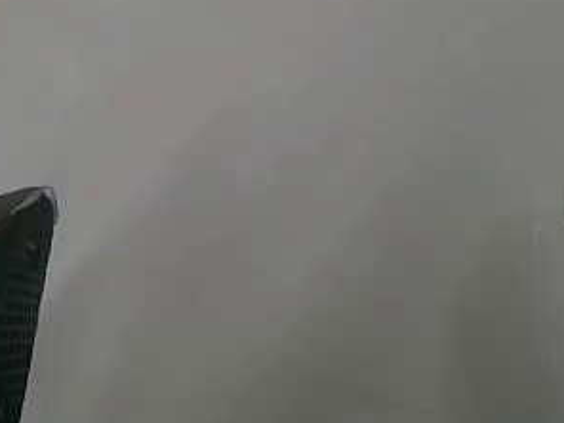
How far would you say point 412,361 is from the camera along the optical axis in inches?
5.29

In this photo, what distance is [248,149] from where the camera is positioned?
15.4 centimetres

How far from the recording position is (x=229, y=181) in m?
0.15

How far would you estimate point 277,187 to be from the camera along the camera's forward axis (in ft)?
0.49

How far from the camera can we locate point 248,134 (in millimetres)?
156

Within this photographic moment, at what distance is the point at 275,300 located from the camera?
14.1cm

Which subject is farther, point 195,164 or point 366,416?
point 195,164

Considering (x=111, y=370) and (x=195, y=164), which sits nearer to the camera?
(x=111, y=370)

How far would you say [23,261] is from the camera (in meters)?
0.09

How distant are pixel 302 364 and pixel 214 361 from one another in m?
0.01

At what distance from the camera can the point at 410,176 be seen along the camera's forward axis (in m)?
0.15

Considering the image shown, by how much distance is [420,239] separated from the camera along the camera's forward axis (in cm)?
14.3

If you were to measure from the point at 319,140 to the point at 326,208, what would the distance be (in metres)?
0.01

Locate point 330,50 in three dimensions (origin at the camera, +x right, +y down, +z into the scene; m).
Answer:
(0.011, -0.035, 0.162)

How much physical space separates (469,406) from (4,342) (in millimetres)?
79

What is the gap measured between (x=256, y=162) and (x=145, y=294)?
0.113 ft

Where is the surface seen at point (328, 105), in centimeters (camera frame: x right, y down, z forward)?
(1.0, -2.2, 15.7)

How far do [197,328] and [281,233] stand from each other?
0.080 ft

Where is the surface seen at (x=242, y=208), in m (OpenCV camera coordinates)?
(-0.008, -0.001, 0.149)
